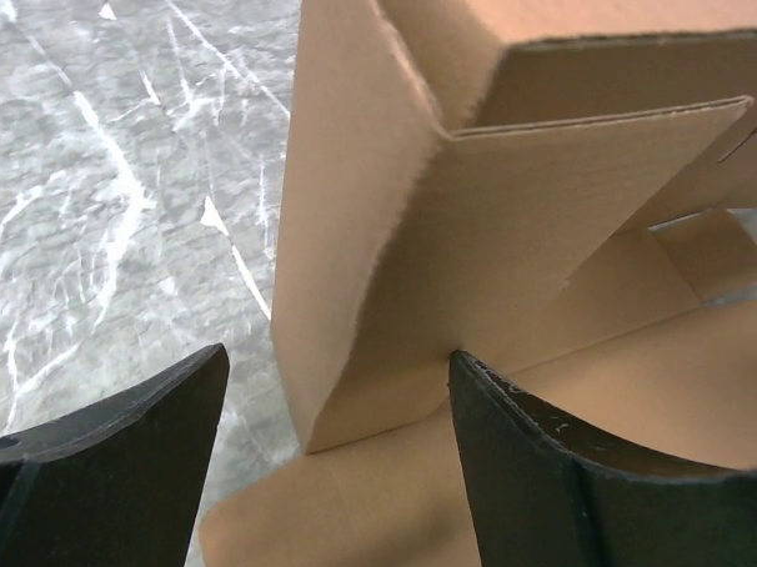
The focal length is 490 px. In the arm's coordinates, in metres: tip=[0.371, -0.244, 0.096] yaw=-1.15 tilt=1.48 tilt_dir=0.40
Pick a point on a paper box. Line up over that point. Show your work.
Paper box: at (489, 152)
Going straight down, the gripper lands at: (336, 360)
Offset right in the picture ≈ 0.010 m
Offset up in the picture ≈ -0.010 m (as if seen from straight overhead; perspective puts the point's pixel above the landing spot)
Picture right, in the arm's axes = (cos(yaw), sin(yaw)) = (cos(-1.15), sin(-1.15)) = (0.408, -0.913)
Picture up, in the arm's axes = (-sin(yaw), cos(yaw)) = (0.913, 0.408)
Move = offset right × picture right + offset up × picture up = 0.010 × (0.408, -0.913) + (-0.010) × (0.913, 0.408) = (-0.005, -0.013) m
Target = tip + move = (0.371, -0.244) + (-0.005, -0.013) = (0.366, -0.257) m
Distance to move = √((-0.005)² + (-0.013)²) = 0.014 m
Already lined up (within 0.02 m)? 0.014 < 0.02, so yes
